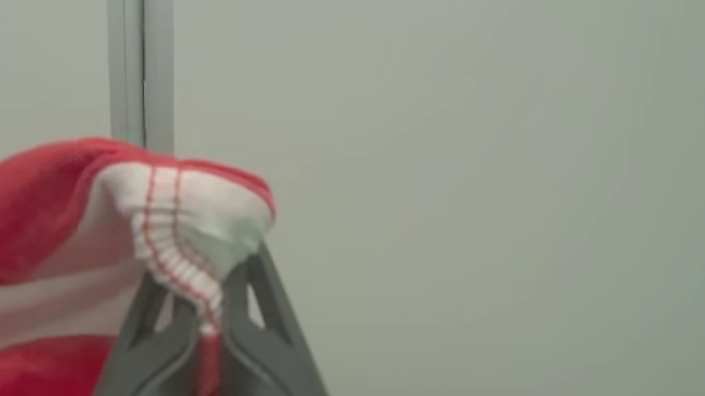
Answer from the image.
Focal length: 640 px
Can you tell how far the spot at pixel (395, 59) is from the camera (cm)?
66.6 cm
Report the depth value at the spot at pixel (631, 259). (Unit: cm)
71.9 cm
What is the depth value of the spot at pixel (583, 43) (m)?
0.675 m
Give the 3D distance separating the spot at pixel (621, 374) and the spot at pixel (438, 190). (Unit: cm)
27.2 cm
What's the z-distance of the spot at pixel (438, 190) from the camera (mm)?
694 mm
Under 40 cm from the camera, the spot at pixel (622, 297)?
No
